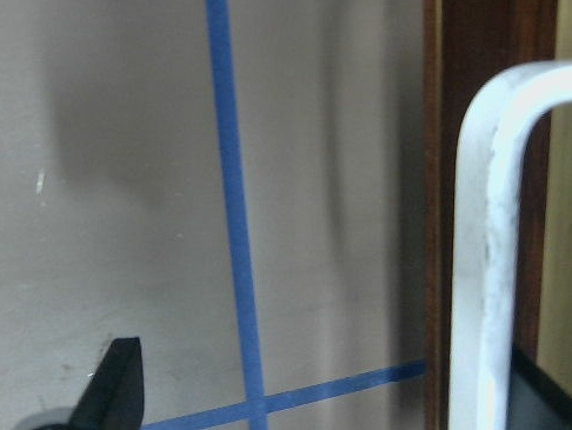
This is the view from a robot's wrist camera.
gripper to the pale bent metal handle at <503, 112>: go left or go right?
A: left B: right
B
